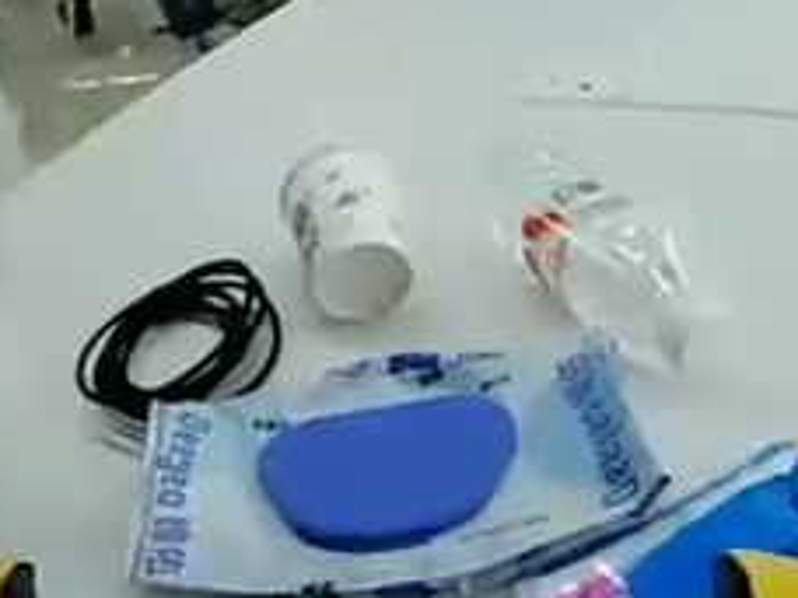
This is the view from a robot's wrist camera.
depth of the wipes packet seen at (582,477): 0.265 metres
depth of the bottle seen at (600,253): 0.327 metres
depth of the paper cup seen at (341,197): 0.386 metres
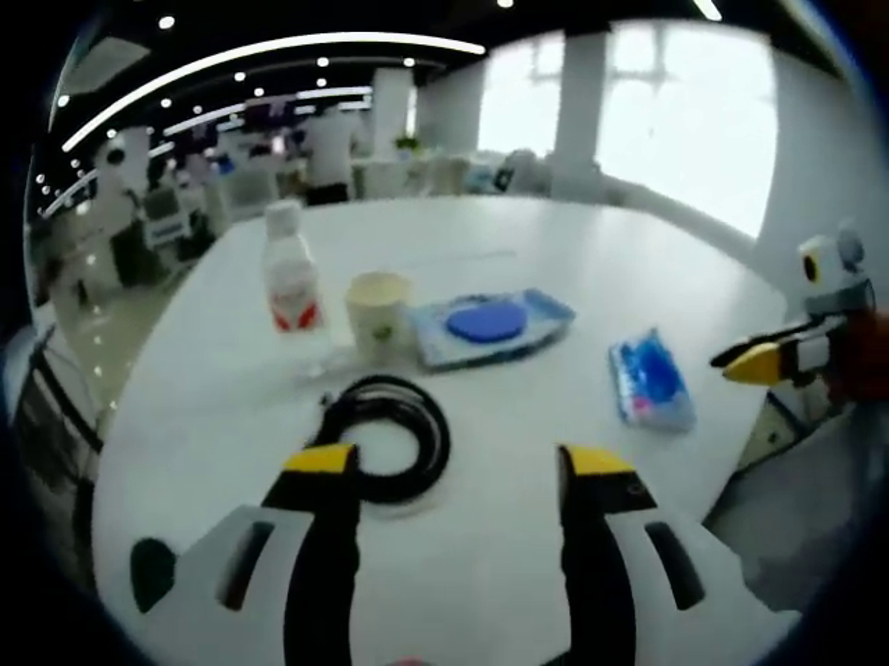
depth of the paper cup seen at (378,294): 0.278 metres
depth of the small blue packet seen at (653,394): 0.258 metres
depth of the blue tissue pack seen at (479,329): 0.353 metres
